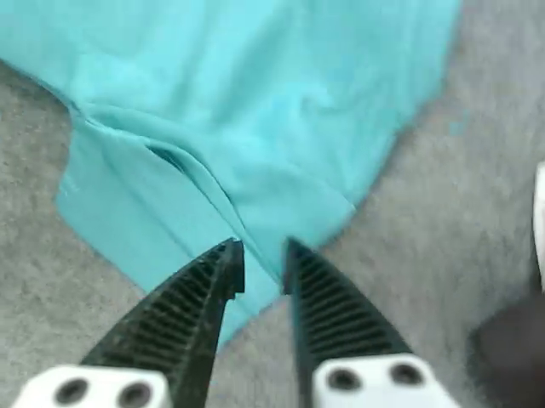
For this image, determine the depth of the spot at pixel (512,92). 0.21 meters
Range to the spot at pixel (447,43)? 0.20 meters
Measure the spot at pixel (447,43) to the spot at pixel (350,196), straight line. 0.09 meters
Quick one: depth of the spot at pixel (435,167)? 0.20 meters
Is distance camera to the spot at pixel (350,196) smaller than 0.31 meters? yes
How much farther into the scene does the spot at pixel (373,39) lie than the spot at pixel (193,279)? 0.09 meters
